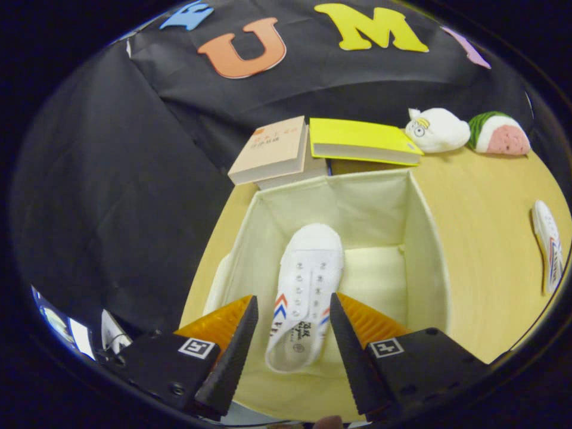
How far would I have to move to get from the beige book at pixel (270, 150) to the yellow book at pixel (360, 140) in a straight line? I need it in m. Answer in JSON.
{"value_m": 0.201}

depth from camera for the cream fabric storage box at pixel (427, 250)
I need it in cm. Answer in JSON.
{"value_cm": 13.7}

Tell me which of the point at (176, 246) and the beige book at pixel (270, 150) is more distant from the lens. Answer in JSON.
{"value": "point at (176, 246)"}

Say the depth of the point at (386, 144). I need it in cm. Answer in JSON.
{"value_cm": 36.5}

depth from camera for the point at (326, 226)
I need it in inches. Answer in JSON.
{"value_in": 10.0}

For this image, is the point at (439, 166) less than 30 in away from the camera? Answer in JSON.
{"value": true}

